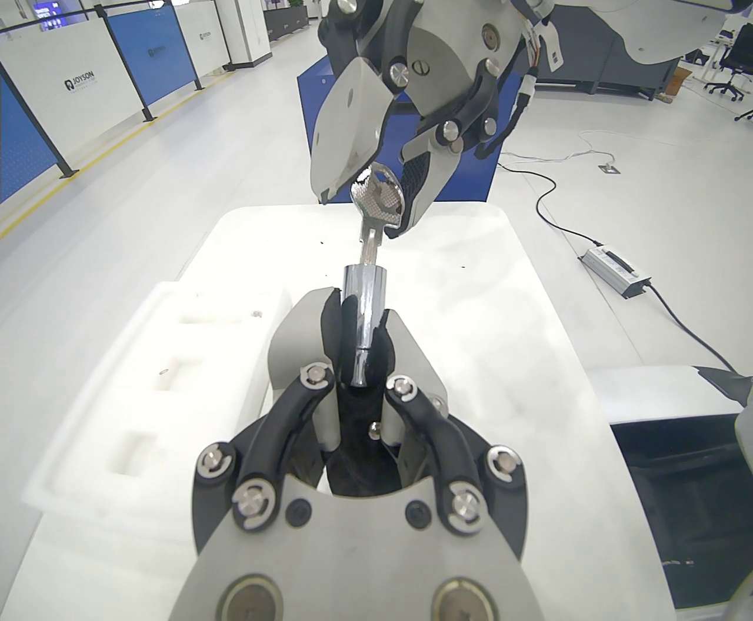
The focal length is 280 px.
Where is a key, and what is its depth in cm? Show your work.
Position in the image: (375, 193)
Edge pixels: (362, 215), (404, 208)
Size in pixels = √((404 - 362)² + (215 - 208)²) = 43 px
True size ≈ 2.0 cm
Distance from the camera = focal length × true size / size in pixels = 280 × 2.0 / 43 = 13.0 cm
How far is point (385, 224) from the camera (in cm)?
13.0
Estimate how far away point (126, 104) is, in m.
2.968
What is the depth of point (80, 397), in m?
0.302
